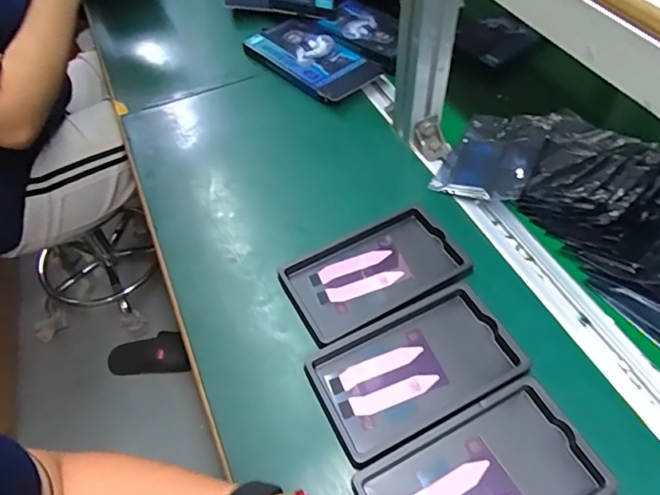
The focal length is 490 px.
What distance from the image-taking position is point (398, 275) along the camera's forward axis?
453 mm

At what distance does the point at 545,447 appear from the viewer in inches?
14.28

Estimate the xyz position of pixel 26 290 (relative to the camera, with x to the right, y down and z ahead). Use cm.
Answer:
(-97.8, 13.8, 158.5)

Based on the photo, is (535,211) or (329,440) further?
(535,211)

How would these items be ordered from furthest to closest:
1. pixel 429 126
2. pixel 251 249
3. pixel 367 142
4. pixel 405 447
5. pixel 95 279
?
1. pixel 95 279
2. pixel 367 142
3. pixel 429 126
4. pixel 251 249
5. pixel 405 447

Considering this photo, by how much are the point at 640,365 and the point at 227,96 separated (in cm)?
52.8

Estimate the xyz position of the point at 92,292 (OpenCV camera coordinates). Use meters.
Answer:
(-0.665, 0.127, 1.378)

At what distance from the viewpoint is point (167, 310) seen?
1189 mm

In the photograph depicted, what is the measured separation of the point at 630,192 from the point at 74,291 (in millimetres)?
1300

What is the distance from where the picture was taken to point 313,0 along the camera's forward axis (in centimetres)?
68.2

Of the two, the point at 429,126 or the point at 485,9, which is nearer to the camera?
the point at 429,126

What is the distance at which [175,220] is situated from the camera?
51.4 cm

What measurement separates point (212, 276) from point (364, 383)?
17.4cm

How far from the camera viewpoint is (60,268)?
1.371 m

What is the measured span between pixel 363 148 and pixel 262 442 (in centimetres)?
35.6

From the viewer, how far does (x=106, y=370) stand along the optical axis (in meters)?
1.181

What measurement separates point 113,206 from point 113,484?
0.688m

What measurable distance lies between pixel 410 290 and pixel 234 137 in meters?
0.293

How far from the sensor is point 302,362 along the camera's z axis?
40.2 centimetres

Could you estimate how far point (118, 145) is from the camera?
861mm

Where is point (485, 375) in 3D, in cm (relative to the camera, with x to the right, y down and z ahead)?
(12.2, 10.0, 38.4)

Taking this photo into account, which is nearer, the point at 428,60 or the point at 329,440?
the point at 329,440

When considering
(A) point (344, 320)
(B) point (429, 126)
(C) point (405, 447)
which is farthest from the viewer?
(B) point (429, 126)
